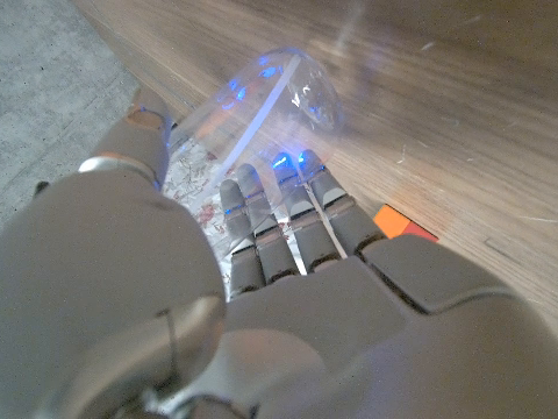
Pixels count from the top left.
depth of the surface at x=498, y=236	15.9 centimetres
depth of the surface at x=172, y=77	43.8 centimetres
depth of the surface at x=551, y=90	8.9 centimetres
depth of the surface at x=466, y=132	12.3 centimetres
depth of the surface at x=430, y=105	12.7 centimetres
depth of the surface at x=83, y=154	78.4 centimetres
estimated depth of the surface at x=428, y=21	10.1 centimetres
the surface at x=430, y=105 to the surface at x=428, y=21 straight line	3.6 centimetres
